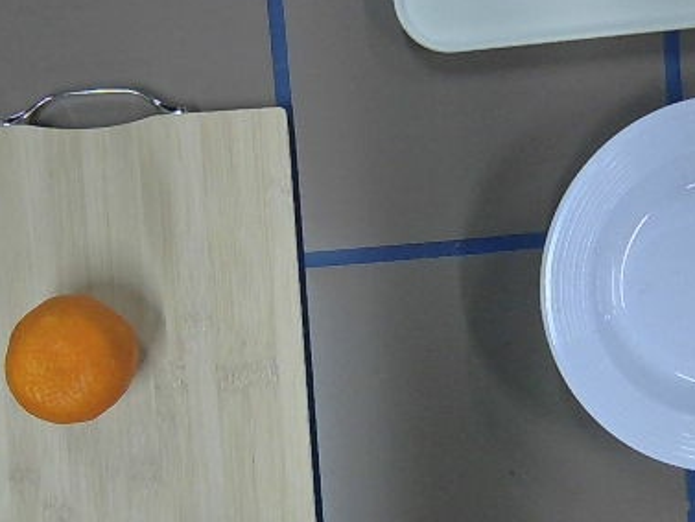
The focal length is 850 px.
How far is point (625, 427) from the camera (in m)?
0.51
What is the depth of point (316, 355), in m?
0.54
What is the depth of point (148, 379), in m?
0.54
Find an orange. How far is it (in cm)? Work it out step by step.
Position in the image: (72, 360)
Opposite edges: (27, 412), (111, 307)
Size in pixels = √((111 − 27)² + (412 − 307)²) = 134 px
Real size ≈ 7.4 cm
Depth = focal length × real size ÷ size in pixels = 850 × 7.4 ÷ 134 = 46.9 cm
